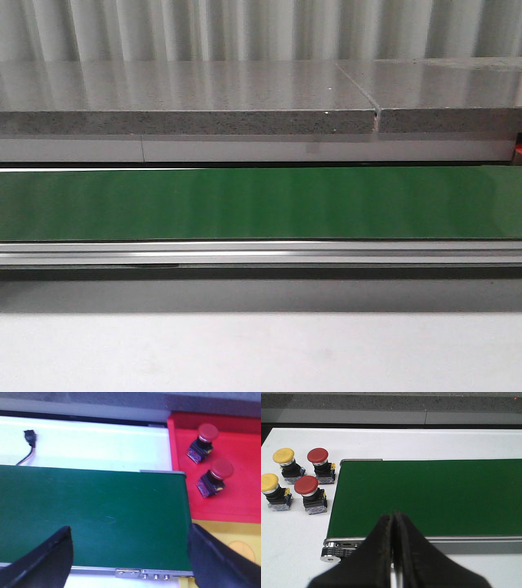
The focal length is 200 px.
the yellow tray near <222, 535> distance from lens: 35.8 cm
the red tray near <240, 502> distance from lens: 39.4 cm
the spot at pixel <110, 509> distance from lens: 29.7 cm
the spot at pixel <243, 517> distance from lens: 34.4 cm
the spot at pixel <253, 537> distance from lens: 35.9 cm
the spot at pixel <149, 471> distance from lens: 33.2 cm
viewer distance to the spot at pixel <210, 554>: 8.7 cm
the spot at pixel <170, 571> camera distance: 26.2 cm
